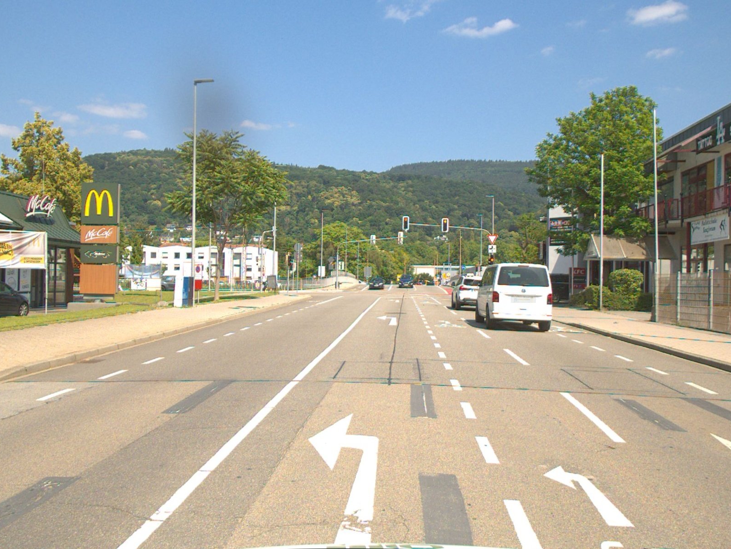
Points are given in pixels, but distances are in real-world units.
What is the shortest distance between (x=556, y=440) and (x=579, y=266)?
40.0 meters

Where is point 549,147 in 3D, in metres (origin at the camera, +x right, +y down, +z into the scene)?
(9.64, -6.33, 38.82)

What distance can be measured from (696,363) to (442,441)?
368 inches

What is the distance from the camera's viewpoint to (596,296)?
3533 centimetres

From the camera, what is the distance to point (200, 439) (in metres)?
6.95

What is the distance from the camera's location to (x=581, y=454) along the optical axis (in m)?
6.55

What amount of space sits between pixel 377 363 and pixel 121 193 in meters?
19.7

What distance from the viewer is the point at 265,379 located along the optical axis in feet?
35.3

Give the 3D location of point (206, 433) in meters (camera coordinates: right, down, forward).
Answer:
(-1.55, 1.47, 7.17)

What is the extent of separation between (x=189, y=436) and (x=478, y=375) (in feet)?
18.6

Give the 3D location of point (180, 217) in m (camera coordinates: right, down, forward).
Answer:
(-10.07, -2.97, 39.93)

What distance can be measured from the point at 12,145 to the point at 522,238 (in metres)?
41.9

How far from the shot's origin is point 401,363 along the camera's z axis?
12.8 meters

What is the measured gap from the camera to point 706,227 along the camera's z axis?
32.9m

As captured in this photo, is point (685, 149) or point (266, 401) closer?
point (266, 401)

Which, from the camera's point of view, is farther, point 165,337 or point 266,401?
point 165,337

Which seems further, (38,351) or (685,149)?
(685,149)

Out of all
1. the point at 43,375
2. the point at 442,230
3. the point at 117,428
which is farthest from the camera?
the point at 442,230

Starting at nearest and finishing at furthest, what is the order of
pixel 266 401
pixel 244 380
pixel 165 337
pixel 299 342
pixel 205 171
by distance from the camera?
pixel 266 401, pixel 244 380, pixel 299 342, pixel 165 337, pixel 205 171

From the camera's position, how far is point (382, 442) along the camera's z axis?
22.5ft

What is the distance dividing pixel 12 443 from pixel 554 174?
3559 centimetres

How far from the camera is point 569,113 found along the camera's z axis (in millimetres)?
38540

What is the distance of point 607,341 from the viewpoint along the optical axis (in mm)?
19749
